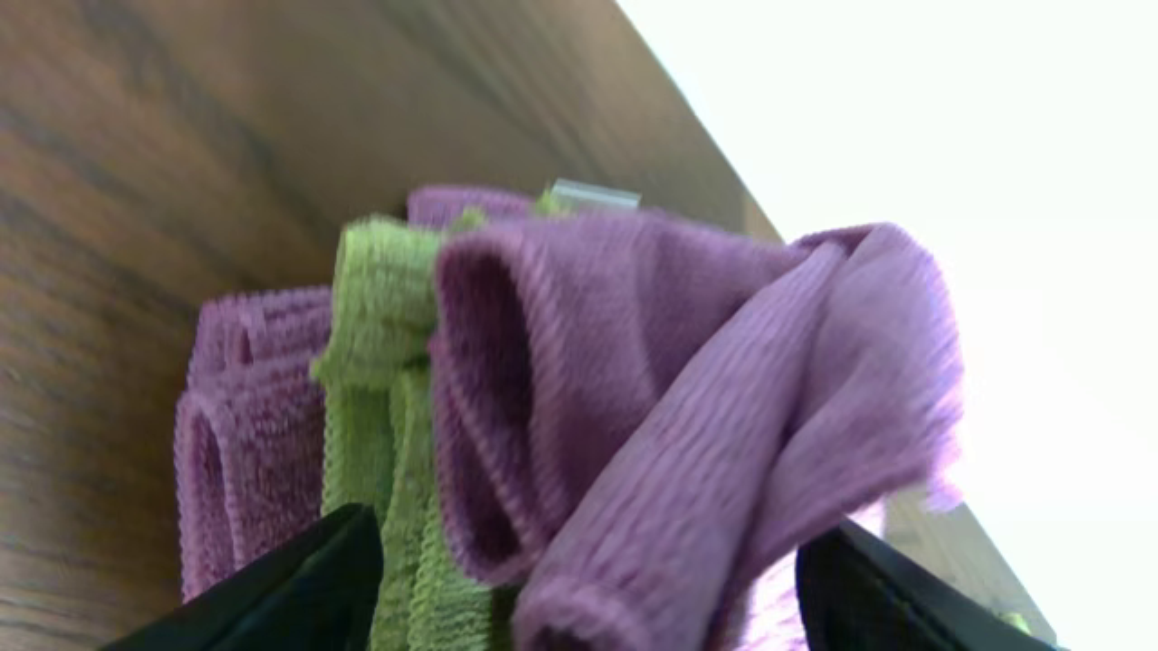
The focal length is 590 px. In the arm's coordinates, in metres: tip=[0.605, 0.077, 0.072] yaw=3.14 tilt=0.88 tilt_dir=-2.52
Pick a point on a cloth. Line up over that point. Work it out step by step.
Cloth: at (246, 436)
Where the gripper would land: (576, 534)
Offset right in the picture ≈ -0.037 m
Offset up in the picture ≈ 0.014 m
Picture right, in the arm's axes = (cos(yaw), sin(yaw)) = (cos(3.14), sin(3.14)) = (-1.000, 0.002)
Picture up, in the arm's axes = (-sin(yaw), cos(yaw)) = (-0.002, -1.000)
Move = offset right × picture right + offset up × picture up = -0.037 × (-1.000, 0.002) + 0.014 × (-0.002, -1.000) = (0.037, -0.014) m
New position = tip + move = (0.605, 0.077) + (0.037, -0.014) = (0.642, 0.063) m
Length of the move = √(0.037² + (-0.014)²) = 0.040 m
Lined up before moving (within 0.02 m)? 0.040 ≥ 0.02, so no
